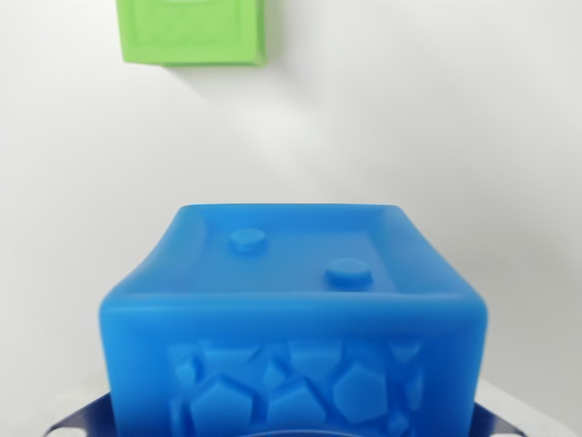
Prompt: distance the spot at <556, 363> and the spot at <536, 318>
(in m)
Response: About 0.035 meters

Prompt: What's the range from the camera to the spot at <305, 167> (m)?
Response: About 0.246 meters

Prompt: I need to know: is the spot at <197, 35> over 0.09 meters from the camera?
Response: Yes

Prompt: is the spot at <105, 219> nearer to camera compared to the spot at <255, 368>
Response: No

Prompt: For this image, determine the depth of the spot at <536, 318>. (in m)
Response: About 0.272 meters

